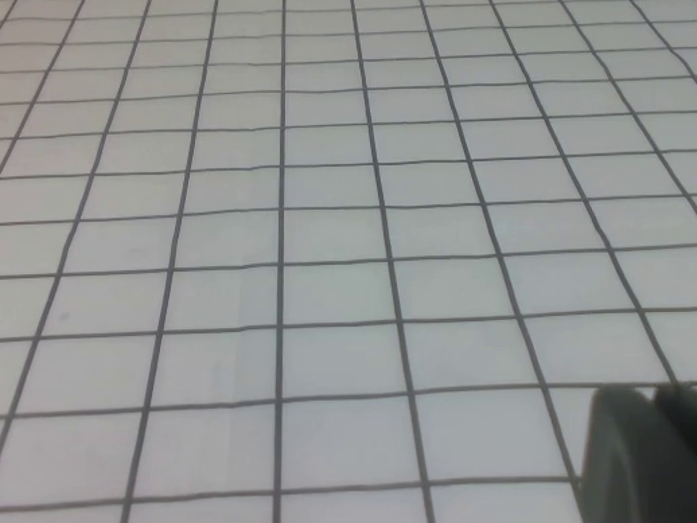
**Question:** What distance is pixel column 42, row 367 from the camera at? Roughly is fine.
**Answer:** 31 centimeters

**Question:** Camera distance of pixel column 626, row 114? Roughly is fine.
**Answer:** 45 centimeters

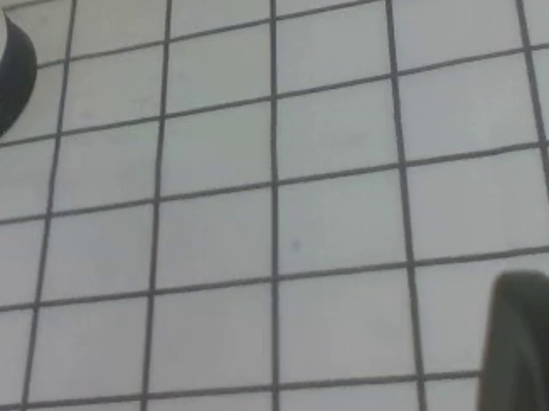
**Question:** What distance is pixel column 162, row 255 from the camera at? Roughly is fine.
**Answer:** 38 centimeters

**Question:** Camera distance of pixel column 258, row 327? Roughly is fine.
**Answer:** 36 centimeters

